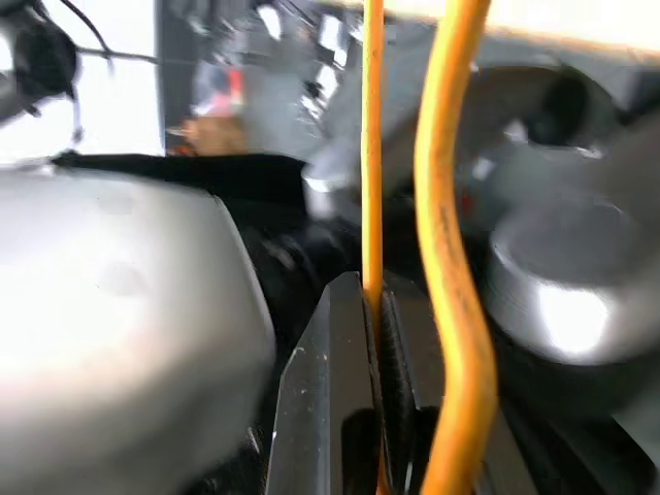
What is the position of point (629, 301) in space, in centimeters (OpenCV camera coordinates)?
(13.4, 2.3, 17.7)

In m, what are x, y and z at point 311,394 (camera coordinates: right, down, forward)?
(-0.002, 0.023, 0.063)

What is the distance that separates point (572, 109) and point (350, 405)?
531mm

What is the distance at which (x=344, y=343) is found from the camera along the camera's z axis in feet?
0.221

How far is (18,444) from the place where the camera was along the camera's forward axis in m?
0.160

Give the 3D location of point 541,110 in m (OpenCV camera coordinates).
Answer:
(0.247, -0.157, 0.458)

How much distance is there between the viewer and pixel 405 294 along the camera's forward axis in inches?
3.04

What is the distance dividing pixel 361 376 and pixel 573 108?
0.527m

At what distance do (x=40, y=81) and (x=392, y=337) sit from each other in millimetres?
417

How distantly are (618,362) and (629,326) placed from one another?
0.019 meters

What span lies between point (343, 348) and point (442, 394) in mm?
17

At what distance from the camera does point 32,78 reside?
0.349 metres

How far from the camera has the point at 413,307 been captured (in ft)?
0.239

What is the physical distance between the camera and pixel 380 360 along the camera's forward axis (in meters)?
0.076

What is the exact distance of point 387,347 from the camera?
7.2 centimetres

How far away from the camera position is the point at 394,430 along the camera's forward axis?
0.065 meters

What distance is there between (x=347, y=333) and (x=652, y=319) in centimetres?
17.8

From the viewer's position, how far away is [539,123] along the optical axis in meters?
0.468
